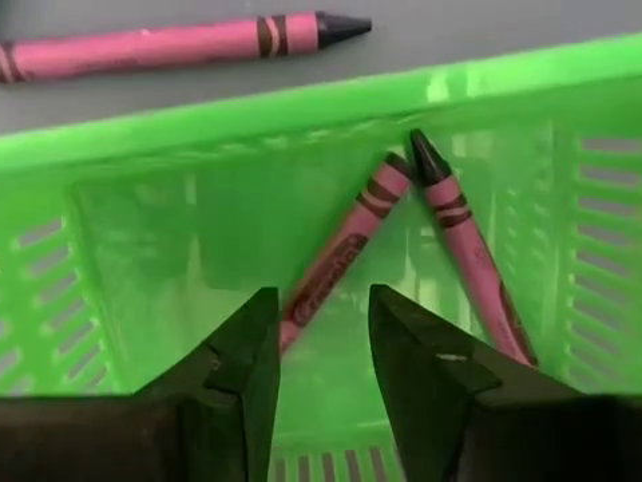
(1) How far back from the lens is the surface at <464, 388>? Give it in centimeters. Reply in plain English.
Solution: In this image, the depth of the surface at <464, 388> is roughly 6.2 centimeters.
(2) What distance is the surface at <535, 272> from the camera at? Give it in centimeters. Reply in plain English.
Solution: The estimated depth of the surface at <535, 272> from the camera is 12.0 centimeters.
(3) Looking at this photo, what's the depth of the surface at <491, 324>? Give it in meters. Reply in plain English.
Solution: The surface at <491, 324> lies at roughly 0.118 meters from the camera.
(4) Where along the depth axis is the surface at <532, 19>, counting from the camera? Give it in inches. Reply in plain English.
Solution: Looking through the camera, the surface at <532, 19> is about 4.1 inches away.
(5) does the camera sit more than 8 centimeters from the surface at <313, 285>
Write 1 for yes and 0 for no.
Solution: 1
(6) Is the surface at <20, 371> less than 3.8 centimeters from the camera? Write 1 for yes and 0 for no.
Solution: 0
